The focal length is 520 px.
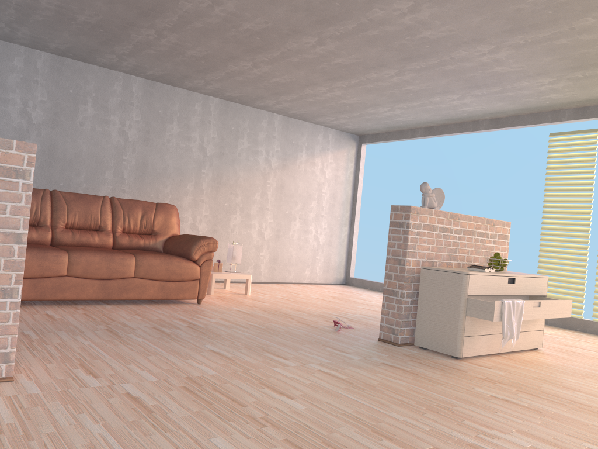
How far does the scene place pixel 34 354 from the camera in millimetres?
2740

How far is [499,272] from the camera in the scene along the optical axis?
415 cm

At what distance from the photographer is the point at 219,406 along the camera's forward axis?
7.30 feet

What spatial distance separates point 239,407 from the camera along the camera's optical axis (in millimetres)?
2233

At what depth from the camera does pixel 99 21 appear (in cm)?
458

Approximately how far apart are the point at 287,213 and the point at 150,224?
8.99 ft

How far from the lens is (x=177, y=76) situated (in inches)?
240

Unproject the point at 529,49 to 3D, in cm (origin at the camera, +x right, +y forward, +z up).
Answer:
(192, 431, 145)

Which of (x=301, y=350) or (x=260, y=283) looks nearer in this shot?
(x=301, y=350)

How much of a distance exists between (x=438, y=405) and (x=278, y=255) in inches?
207

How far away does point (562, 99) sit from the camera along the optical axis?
18.2 ft

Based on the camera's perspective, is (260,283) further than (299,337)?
Yes

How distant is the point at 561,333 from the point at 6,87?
630cm

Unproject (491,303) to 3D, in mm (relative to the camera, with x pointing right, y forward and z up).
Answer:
(1285, 3459, -525)

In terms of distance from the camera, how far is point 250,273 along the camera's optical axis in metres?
7.38

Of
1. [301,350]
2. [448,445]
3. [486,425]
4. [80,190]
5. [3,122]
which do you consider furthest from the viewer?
[80,190]

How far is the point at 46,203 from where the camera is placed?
4.78 m

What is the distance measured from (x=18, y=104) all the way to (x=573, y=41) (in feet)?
17.5

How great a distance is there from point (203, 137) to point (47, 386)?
493 cm

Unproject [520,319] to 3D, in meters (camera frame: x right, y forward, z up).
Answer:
(1.55, 3.62, -0.66)

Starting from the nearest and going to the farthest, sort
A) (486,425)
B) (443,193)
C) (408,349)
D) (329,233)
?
(486,425), (408,349), (443,193), (329,233)

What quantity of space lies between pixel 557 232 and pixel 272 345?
402cm

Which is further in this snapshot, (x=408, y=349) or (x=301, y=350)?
(x=408, y=349)
